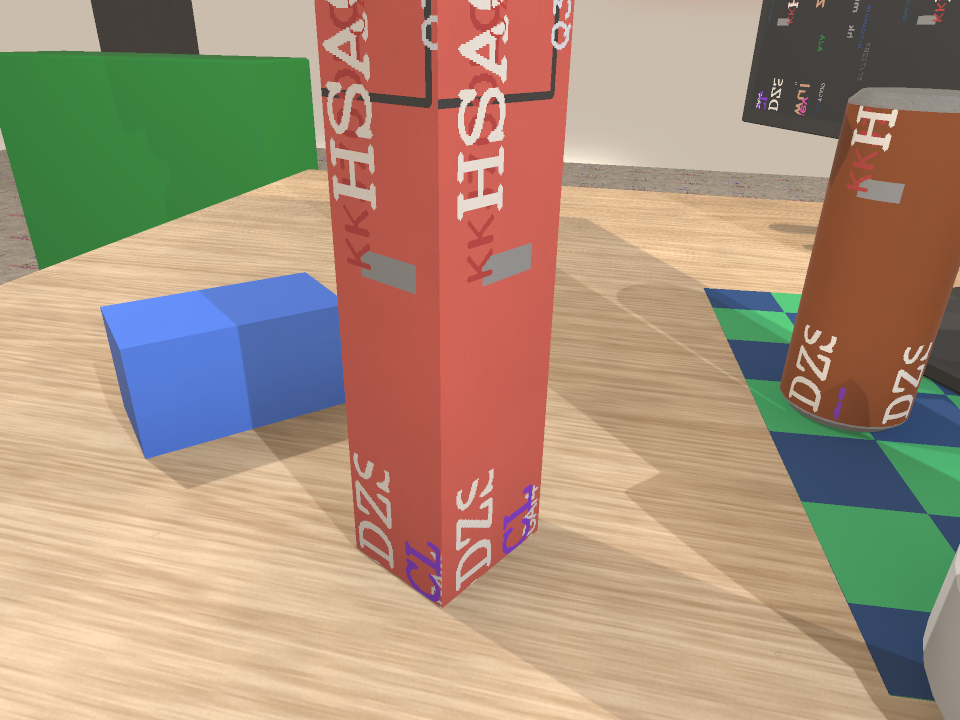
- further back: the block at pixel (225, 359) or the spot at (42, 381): the spot at (42, 381)
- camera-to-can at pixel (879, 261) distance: 25.7 centimeters
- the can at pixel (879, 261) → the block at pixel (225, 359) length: 25.4 centimeters
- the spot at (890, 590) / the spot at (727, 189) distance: 403.0 centimeters
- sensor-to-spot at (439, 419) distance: 16.8 centimeters
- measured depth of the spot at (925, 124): 23.4 centimeters
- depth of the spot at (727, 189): 387.6 centimeters
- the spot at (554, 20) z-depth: 15.6 centimeters
